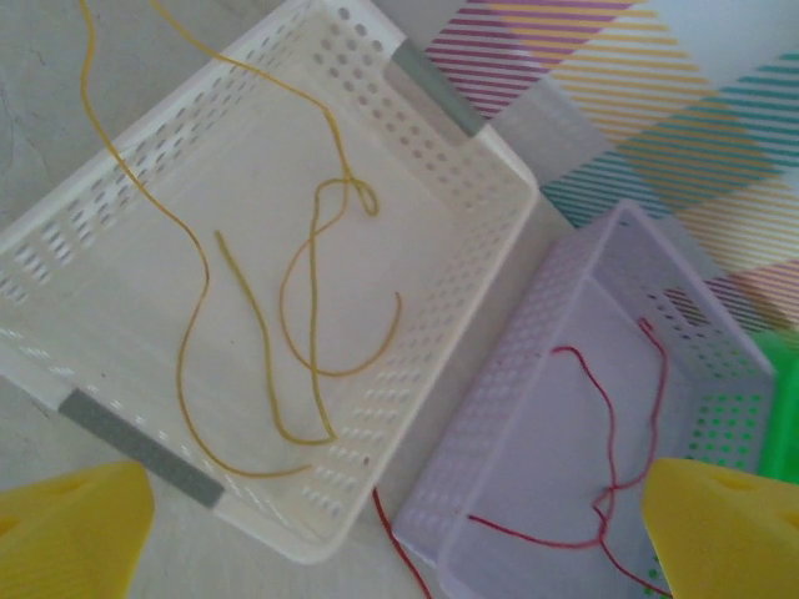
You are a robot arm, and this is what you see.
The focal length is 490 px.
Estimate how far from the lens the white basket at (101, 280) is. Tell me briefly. Depth: 28.9 cm.
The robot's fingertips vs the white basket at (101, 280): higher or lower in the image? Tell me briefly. The robot's fingertips are lower in the image.
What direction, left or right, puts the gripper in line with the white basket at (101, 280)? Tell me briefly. Left, no doubt.
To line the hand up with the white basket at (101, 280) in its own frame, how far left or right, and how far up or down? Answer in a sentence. It's 17.3 cm to the left and 4.3 cm down in the gripper's frame.
